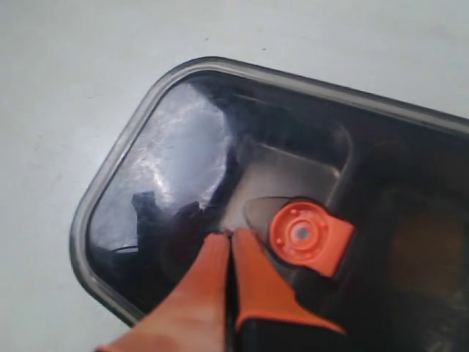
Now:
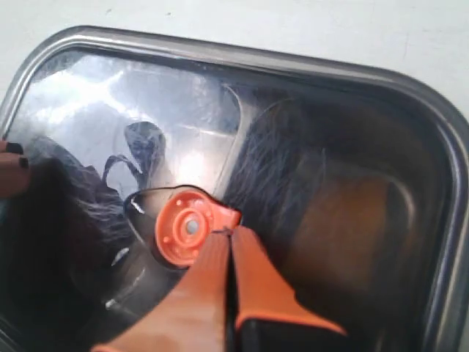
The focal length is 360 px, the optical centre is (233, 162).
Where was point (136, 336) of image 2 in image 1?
on the gripper
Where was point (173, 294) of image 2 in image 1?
on the gripper
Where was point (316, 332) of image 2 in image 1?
on the gripper
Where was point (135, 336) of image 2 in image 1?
on the gripper
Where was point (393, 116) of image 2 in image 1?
out of view
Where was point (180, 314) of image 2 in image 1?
on the gripper
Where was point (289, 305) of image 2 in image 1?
on the gripper
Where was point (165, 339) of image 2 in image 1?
on the gripper
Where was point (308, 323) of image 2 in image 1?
on the gripper
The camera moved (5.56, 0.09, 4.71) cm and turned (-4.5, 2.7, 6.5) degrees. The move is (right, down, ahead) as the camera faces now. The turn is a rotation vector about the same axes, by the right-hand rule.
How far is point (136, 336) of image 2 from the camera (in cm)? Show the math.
In image 1: it moves with the camera, so can't triangulate
Depth by eye ≈ 6.3 cm
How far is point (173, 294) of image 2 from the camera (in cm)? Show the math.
In image 1: it moves with the camera, so can't triangulate
Depth by eye ≈ 8.0 cm
